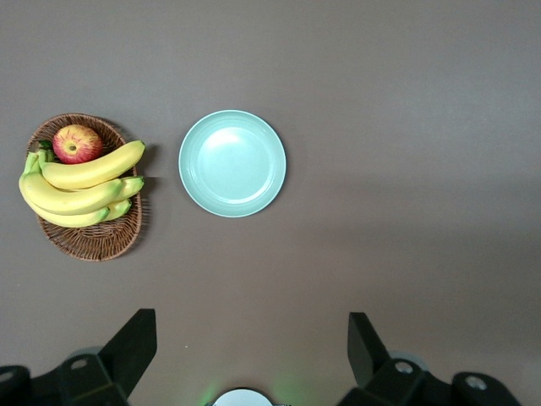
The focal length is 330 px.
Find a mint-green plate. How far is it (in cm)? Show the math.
Pixel: (232, 163)
Edges: (178, 164), (286, 164)
Span in pixels = 286 − 178 = 108 px
Physical span ≈ 19.9 cm
Distance from the camera = focal length × physical span ÷ span in pixels = 330 × 19.9 ÷ 108 = 60.8 cm
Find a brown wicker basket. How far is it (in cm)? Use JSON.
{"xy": [94, 245], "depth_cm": 64.6}
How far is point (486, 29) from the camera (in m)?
0.58
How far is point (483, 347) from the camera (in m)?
0.71
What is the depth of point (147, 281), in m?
0.68
